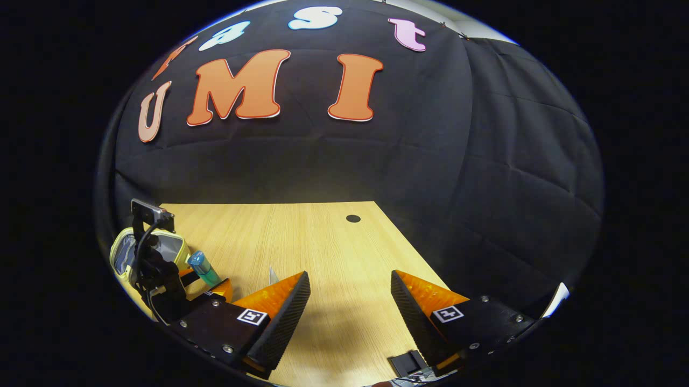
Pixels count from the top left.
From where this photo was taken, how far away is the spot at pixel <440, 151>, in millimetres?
654

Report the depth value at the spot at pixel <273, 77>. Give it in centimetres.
38.4

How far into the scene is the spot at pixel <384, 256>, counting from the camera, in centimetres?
45.3

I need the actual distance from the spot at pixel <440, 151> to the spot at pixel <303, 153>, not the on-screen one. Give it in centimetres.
56.9

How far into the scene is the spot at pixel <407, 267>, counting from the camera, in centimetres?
40.9

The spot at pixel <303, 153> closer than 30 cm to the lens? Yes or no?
no

